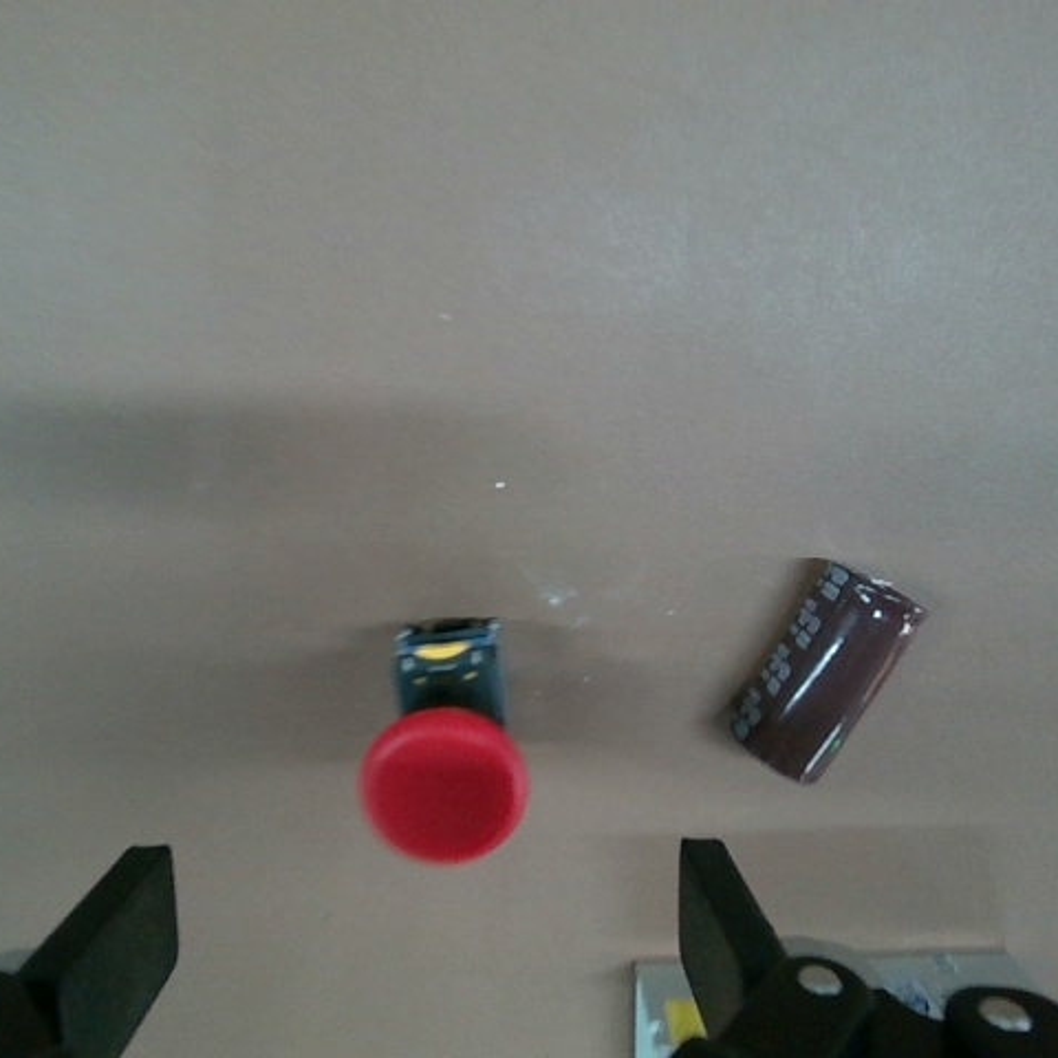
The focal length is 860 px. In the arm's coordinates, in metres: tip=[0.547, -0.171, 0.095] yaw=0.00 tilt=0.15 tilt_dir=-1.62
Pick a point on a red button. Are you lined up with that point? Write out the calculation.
Red button: at (446, 772)
Going straight down, the gripper lands at: (441, 772)
Gap right in the picture ≈ 0.001 m
Gap up in the picture ≈ 0.000 m
Picture right, in the arm's axes = (cos(yaw), sin(yaw)) = (cos(0.00), sin(0.00)) = (1.000, 0.000)
Picture up, in the arm's axes = (-sin(yaw), cos(yaw)) = (0.000, 1.000)
Move = gap right × picture right + gap up × picture up = 0.001 × (1.000, 0.000) + 0.000 × (0.000, 1.000) = (0.001, 0.000) m
Target = tip + move = (0.547, -0.171) + (0.001, 0.000) = (0.548, -0.171) m
Distance to move = √(0.001² + 0.000²) = 0.001 m
Lined up (within 0.02 m)? 0.001 < 0.02, so yes
